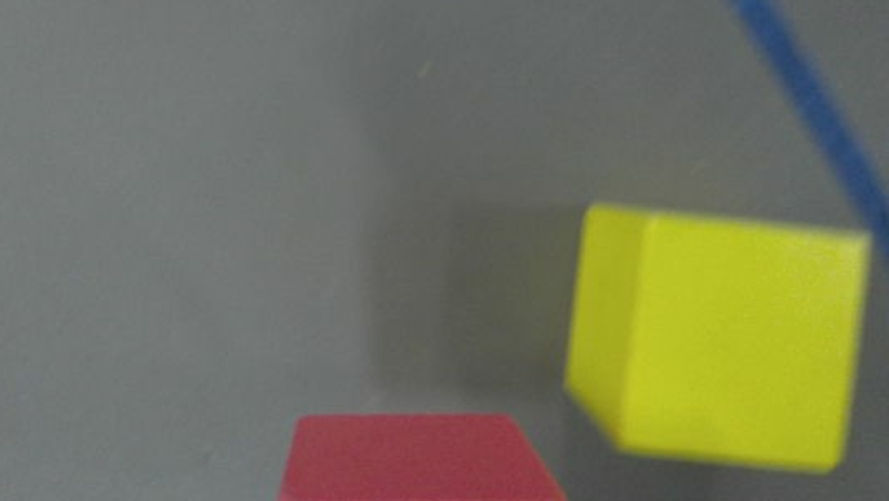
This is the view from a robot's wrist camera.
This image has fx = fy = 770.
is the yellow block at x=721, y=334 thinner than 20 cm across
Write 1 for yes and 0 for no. 1
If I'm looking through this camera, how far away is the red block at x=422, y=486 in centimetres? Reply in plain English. That's 14.1 cm.
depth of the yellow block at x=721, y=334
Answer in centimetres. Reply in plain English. Maybe 16.9 cm.
